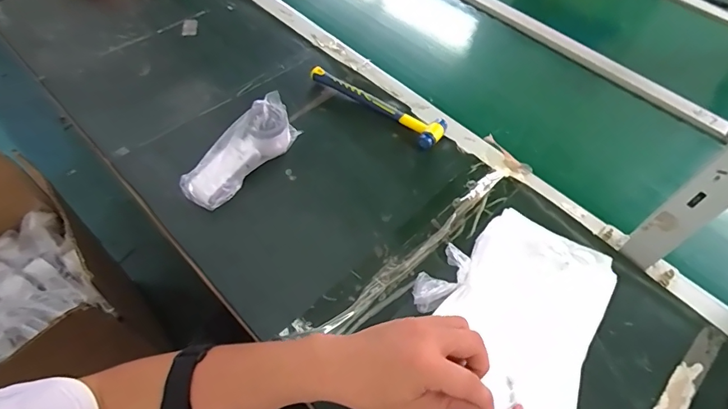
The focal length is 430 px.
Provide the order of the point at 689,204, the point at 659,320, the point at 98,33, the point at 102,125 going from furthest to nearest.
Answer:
the point at 98,33
the point at 102,125
the point at 659,320
the point at 689,204

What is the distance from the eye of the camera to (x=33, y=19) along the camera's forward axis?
77.6 centimetres

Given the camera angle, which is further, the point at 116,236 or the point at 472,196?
the point at 116,236

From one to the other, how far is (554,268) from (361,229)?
0.802 ft

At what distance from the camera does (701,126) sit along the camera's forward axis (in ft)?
2.344

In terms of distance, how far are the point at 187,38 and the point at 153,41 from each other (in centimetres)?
5.9

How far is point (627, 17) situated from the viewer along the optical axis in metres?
1.702

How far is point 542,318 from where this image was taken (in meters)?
0.475

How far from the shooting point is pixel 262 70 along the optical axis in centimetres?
75.4

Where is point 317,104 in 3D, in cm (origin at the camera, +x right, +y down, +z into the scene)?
(-7.8, -16.7, 71.8)

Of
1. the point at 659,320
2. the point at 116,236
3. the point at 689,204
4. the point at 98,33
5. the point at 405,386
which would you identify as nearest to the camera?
the point at 405,386

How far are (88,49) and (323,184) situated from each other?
50.1cm

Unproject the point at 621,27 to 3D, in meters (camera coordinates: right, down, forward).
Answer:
(1.041, -0.716, 1.746)

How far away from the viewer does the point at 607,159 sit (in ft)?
2.622

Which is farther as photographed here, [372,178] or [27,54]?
[27,54]

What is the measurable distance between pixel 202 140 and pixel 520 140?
1.653ft

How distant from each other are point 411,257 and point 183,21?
2.087 ft

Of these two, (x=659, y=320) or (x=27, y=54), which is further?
(x=27, y=54)

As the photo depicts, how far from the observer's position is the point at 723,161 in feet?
1.353

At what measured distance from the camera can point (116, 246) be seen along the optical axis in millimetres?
1407

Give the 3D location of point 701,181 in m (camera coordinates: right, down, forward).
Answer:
(0.342, -0.023, 0.438)

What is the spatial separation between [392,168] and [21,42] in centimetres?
68.6

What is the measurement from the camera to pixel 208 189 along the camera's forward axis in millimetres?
576
